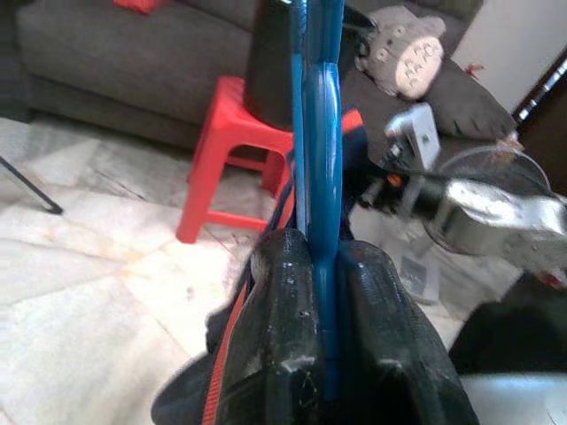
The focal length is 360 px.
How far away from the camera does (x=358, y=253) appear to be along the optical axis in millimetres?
81

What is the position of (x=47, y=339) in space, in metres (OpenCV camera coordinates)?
(-0.537, 0.288, 0.807)

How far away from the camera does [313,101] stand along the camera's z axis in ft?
0.26

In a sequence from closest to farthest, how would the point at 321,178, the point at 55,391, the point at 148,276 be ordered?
the point at 321,178 < the point at 55,391 < the point at 148,276

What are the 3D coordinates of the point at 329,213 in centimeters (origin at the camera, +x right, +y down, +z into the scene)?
(1.0, 0.0, 8.0)

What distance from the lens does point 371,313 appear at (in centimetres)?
6.3

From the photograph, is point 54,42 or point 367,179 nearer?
point 367,179

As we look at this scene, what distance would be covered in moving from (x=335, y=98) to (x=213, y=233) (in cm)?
110.2

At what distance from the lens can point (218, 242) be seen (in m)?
1.13

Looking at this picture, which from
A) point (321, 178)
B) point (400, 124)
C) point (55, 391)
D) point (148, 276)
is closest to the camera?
point (321, 178)

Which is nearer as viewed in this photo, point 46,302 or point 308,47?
point 308,47

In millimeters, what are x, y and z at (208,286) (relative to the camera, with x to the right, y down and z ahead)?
(-216, 210, 1015)

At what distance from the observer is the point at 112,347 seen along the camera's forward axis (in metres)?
0.83

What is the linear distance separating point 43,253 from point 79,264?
95mm

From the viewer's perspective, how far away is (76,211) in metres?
1.06

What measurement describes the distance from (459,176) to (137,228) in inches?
37.81

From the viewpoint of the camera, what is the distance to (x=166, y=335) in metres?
0.89

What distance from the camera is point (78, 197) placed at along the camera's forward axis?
1.09 metres

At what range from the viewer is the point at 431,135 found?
32.5 cm

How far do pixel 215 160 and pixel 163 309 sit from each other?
0.41m

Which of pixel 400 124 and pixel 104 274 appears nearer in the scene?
pixel 400 124

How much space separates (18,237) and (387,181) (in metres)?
1.02
